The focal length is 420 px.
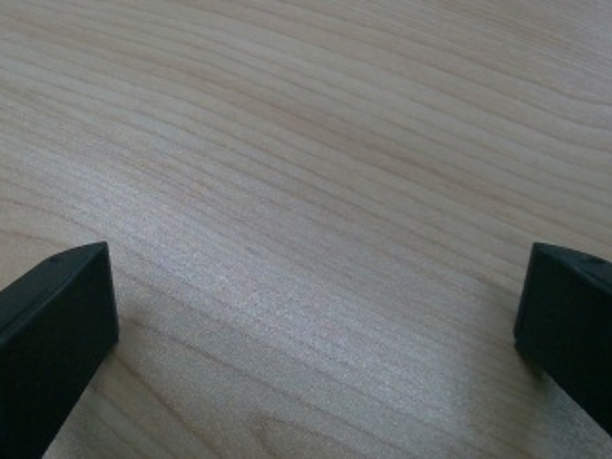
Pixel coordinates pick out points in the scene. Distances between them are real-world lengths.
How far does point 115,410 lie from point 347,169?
8.3cm

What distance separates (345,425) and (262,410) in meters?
0.018

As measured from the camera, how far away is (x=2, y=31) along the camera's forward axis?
0.136 m

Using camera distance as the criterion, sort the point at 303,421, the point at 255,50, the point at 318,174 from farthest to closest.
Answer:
the point at 255,50 > the point at 318,174 > the point at 303,421

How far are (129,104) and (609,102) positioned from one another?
14.8 cm

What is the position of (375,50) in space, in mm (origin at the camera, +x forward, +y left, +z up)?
(140, -23, 59)

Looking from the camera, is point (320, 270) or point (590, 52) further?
point (590, 52)

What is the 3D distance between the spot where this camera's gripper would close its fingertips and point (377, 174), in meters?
0.030

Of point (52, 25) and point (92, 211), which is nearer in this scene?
point (92, 211)

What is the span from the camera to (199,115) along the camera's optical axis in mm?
123

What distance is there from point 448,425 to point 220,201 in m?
0.075

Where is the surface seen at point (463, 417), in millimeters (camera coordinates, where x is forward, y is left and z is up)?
(91, -34, -40)

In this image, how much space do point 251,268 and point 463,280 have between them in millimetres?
52

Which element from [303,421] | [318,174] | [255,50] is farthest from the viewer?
[255,50]

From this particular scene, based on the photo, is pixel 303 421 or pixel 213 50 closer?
pixel 303 421

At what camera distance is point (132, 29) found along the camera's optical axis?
0.455 feet

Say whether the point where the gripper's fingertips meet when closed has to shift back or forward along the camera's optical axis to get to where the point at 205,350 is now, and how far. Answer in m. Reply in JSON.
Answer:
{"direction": "back", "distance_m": 0.019}

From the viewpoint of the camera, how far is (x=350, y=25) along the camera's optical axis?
14.5cm

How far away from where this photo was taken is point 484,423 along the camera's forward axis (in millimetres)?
91

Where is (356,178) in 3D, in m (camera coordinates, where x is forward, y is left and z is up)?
(0.116, -0.014, 0.014)

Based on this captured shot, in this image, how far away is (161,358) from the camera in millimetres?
92

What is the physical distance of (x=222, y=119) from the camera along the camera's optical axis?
123mm

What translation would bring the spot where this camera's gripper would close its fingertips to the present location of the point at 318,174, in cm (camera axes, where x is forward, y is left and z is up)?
(0.3, -0.2, 2.4)

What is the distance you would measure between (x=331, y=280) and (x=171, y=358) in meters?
0.042

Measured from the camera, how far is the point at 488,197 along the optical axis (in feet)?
0.380

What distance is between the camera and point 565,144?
0.412 feet

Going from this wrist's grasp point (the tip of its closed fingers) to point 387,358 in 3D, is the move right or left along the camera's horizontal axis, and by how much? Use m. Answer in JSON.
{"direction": "right", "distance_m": 0.017}
